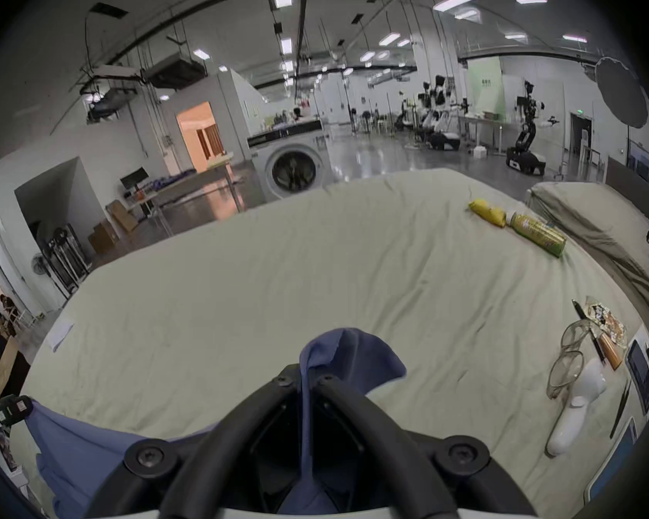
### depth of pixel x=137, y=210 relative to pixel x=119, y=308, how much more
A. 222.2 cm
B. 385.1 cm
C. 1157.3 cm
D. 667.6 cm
B

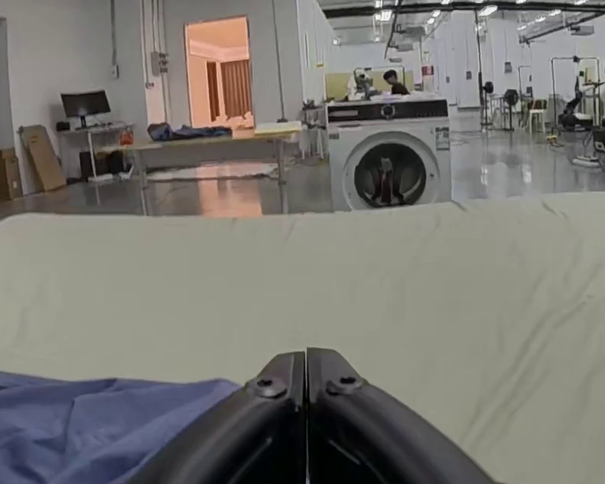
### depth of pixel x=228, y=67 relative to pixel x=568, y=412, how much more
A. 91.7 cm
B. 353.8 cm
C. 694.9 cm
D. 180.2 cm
C

